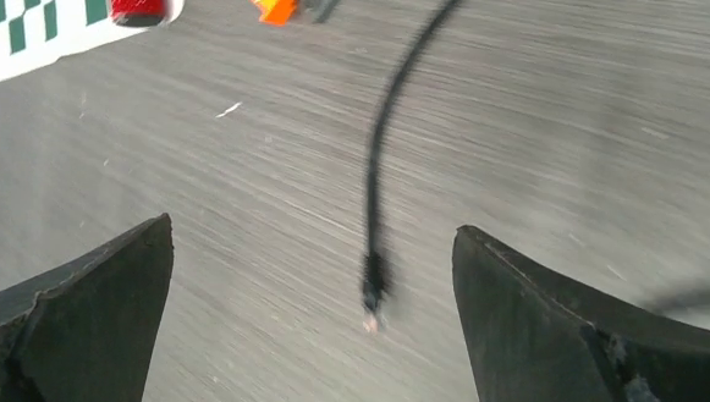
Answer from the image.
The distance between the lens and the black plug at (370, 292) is 299 millimeters.
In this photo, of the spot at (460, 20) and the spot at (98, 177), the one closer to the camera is the spot at (460, 20).
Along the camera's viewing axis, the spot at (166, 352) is 429 millimeters out.
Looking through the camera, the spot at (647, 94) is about 233 millimeters away.
